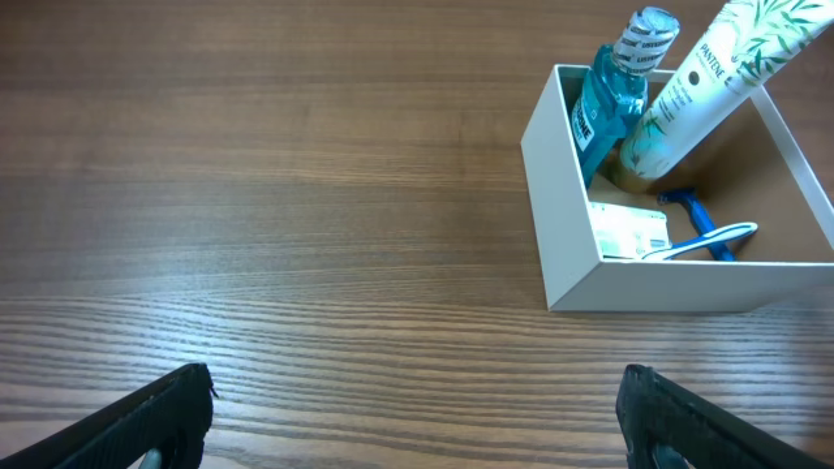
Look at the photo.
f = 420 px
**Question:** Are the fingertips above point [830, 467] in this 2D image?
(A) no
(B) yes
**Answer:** B

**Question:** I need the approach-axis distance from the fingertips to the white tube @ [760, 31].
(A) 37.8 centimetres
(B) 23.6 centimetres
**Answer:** B

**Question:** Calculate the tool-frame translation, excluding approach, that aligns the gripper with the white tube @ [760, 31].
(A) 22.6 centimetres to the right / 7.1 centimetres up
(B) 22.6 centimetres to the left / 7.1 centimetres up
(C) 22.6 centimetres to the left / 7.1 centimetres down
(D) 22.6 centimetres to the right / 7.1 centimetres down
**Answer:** A

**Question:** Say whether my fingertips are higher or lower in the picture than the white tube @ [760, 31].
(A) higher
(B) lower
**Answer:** B

